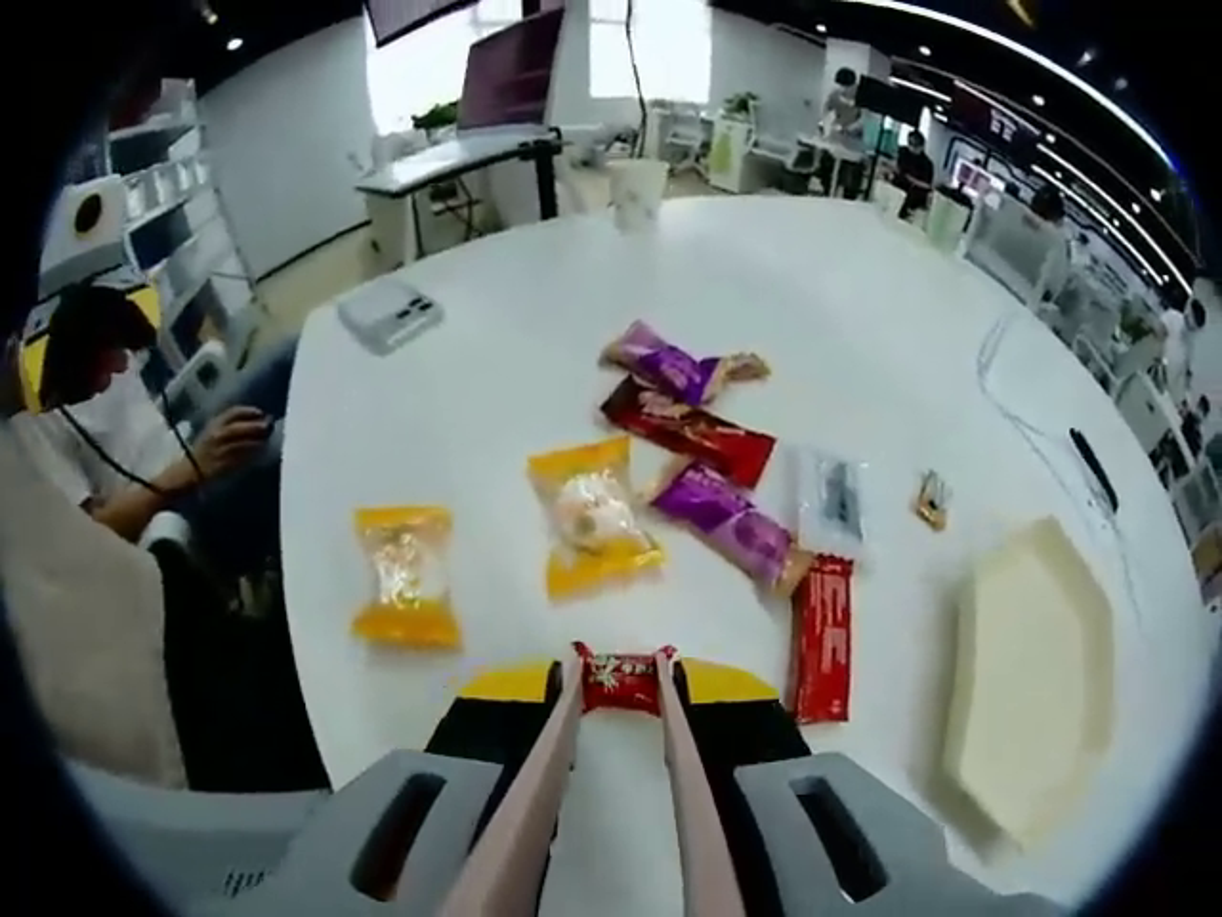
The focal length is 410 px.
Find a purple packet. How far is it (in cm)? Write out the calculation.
Pixel: (694, 495)
Endpoints: (717, 548), (751, 502)
Apparent span = √((751 − 717)² + (548 − 502)²) = 57 px
Real span ≈ 2.7 cm
Distance from the camera = focal length × real span ÷ apparent span = 410 × 2.7 ÷ 57 = 19.4 cm
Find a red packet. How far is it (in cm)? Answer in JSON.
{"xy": [821, 648], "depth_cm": 14.4}
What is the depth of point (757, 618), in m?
0.166
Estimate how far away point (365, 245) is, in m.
2.605
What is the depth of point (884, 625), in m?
0.158
